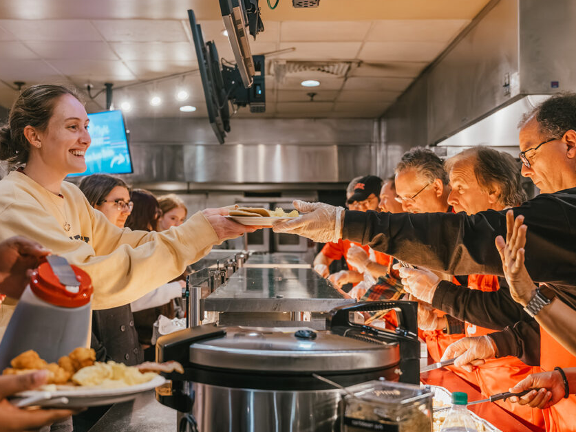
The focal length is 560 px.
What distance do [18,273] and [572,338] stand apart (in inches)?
48.7

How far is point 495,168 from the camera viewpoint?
8.82ft

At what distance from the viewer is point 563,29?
11.8ft

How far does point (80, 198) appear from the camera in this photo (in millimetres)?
1971

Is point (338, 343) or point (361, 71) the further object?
point (361, 71)

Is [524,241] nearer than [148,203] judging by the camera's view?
Yes

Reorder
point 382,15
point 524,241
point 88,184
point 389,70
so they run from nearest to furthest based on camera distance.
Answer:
point 524,241
point 88,184
point 382,15
point 389,70

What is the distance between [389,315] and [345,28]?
251 centimetres

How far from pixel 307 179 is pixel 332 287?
229 inches

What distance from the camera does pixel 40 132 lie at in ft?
5.91

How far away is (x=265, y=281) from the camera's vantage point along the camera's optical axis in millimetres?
2897

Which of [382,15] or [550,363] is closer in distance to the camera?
[550,363]

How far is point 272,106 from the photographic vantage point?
761 centimetres

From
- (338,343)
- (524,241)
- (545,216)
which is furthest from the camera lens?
(545,216)

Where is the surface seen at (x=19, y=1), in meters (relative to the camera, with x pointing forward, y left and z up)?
(3.85, 1.87, 1.50)

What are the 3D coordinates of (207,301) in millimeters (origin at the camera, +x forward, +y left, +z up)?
(2054, 296, -315)

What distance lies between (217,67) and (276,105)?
10.8ft

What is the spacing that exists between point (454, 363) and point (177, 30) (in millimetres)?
3803

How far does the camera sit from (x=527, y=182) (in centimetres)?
508

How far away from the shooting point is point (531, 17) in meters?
3.61

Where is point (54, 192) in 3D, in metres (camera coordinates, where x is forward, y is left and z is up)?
(1.83, 0.77, 0.08)

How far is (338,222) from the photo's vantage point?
179 cm

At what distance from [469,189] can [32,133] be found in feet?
6.46
